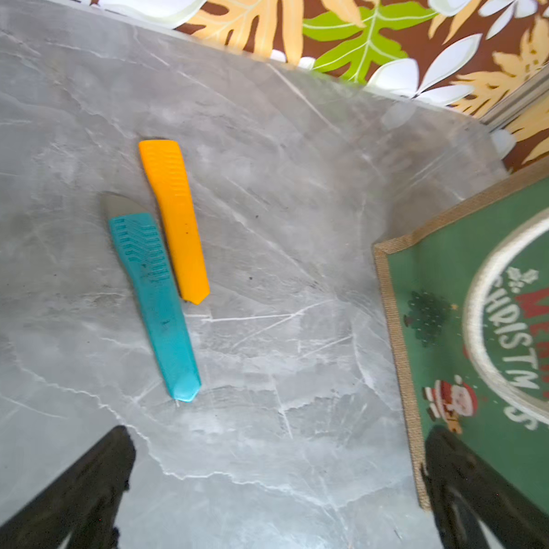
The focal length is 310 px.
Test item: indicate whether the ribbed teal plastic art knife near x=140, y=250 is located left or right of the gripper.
Going by the photo, left.
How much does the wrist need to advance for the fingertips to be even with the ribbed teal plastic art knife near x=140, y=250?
Something like 0.156 metres.
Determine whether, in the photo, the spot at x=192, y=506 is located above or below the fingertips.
In the photo, the spot at x=192, y=506 is below the fingertips.
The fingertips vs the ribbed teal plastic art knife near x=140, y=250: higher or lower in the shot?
In the shot, the fingertips appear lower than the ribbed teal plastic art knife near x=140, y=250.
